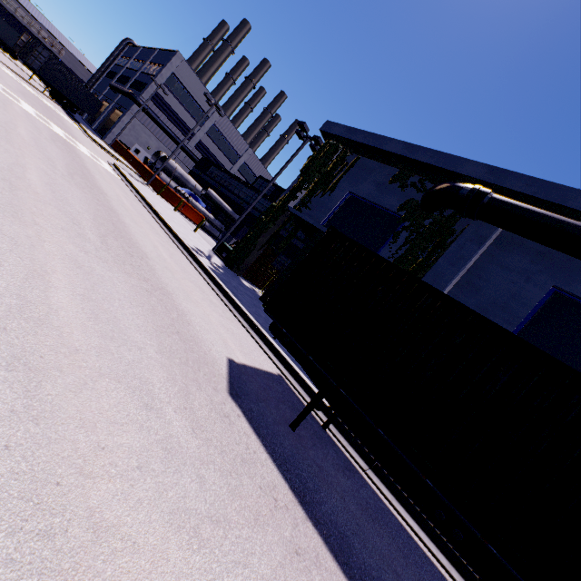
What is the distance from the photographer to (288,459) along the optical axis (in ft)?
14.3

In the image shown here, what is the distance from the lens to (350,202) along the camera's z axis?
15922 millimetres

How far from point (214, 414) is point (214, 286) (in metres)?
7.43

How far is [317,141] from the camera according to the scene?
18438 millimetres

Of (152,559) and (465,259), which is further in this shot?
(465,259)

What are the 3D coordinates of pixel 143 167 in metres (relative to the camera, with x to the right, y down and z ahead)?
(-15.39, -12.91, 30.50)

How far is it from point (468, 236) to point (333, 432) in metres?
9.61

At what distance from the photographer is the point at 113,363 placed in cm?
335

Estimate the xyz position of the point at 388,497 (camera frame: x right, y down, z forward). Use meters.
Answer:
(1.96, 4.16, 5.82)

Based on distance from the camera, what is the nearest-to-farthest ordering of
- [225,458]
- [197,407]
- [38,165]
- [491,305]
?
1. [225,458]
2. [197,407]
3. [38,165]
4. [491,305]

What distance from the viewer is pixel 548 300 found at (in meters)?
10.2

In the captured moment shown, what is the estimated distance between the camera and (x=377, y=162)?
16.0 meters

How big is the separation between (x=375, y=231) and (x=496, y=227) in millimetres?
4960

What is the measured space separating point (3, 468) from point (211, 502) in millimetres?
1647

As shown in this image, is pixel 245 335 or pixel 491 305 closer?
pixel 245 335

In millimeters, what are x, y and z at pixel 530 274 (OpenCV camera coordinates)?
(8789, -581, 10633)

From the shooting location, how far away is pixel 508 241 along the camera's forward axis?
449 inches

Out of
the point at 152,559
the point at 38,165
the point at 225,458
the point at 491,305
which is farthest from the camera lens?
the point at 491,305

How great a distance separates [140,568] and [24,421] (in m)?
1.31

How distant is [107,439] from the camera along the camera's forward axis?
2482 millimetres

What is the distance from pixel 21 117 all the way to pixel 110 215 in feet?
24.8

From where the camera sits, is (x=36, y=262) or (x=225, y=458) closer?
(x=225, y=458)

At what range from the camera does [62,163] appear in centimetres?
998
